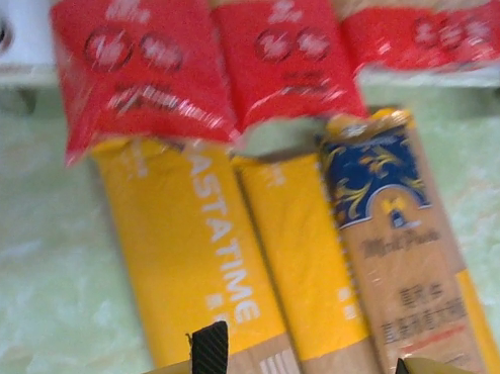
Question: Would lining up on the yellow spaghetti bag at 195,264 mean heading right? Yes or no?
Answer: No

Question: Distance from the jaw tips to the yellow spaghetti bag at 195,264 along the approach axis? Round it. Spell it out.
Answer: Thirteen centimetres

